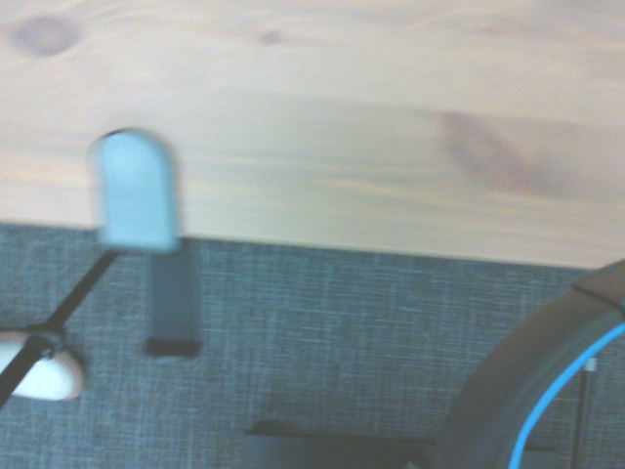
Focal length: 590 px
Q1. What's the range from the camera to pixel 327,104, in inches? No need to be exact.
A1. 14

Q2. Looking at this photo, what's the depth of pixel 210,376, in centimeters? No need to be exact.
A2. 114

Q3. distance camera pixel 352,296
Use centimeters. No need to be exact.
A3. 114

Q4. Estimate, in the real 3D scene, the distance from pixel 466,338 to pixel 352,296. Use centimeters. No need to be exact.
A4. 24

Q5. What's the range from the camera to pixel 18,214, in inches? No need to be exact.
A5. 13

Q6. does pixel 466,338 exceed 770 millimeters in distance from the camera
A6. yes

